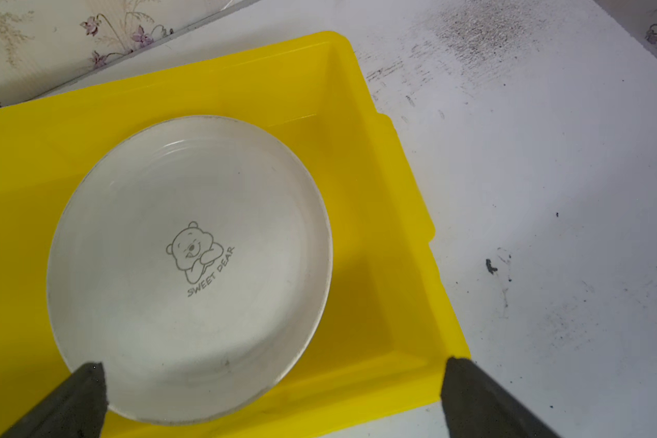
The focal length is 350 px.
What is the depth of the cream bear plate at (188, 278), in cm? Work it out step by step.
True size ≈ 19.7 cm
Edge pixels: (92, 170), (289, 370)
Size in the image = sqrt((289 - 92)^2 + (370 - 170)^2) = 281 px
Depth = focal length * true size / size in the image = 350 * 19.7 / 281 = 24.5 cm
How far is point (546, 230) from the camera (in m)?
0.316
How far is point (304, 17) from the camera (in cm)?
40.9
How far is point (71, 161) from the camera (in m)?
0.320
